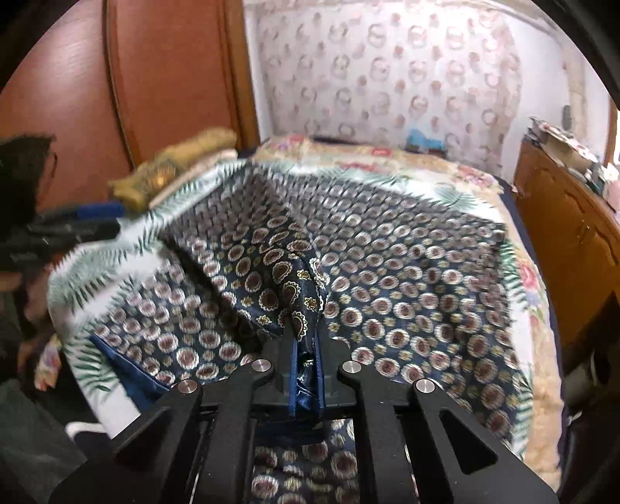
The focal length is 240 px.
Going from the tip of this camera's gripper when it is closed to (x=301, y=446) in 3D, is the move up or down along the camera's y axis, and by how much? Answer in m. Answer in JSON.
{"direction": "down", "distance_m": 0.064}

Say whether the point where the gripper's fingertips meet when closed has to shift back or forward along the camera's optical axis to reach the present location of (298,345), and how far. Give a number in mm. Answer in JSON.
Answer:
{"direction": "back", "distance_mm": 32}

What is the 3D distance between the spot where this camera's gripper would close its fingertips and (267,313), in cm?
3.1

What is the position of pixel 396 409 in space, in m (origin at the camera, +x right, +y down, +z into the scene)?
(0.030, 0.050, 0.062)

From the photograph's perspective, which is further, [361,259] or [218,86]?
[218,86]

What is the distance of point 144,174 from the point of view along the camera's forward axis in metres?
0.346

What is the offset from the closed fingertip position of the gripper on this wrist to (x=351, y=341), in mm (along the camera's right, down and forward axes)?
(30, 19, 18)

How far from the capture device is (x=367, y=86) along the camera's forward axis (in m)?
1.531

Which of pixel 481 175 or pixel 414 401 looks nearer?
pixel 414 401

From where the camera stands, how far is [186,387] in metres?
0.063

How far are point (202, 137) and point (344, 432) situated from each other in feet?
1.824

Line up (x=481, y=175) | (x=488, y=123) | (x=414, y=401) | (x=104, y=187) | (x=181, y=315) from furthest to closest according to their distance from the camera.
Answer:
(x=488, y=123)
(x=481, y=175)
(x=104, y=187)
(x=181, y=315)
(x=414, y=401)

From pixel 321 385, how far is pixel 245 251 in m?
0.141

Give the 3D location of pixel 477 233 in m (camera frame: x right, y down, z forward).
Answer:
(0.184, -0.025, 0.204)

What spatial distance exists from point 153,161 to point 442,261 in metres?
0.495

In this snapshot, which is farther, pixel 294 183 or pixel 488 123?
pixel 488 123

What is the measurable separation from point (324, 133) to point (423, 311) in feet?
7.063

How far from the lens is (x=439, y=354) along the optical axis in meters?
0.130

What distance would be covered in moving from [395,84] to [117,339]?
2124 mm

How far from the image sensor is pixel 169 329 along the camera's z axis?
0.158 meters

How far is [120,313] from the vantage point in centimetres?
16.6

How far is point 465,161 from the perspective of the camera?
4.984 feet

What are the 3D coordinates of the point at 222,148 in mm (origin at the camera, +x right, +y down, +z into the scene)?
(-184, -246, 479)

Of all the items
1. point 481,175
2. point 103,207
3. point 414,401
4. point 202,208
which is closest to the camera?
point 414,401

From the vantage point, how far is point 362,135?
72.15 inches

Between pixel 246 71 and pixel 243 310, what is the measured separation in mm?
2244

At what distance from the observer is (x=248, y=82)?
5.518 feet
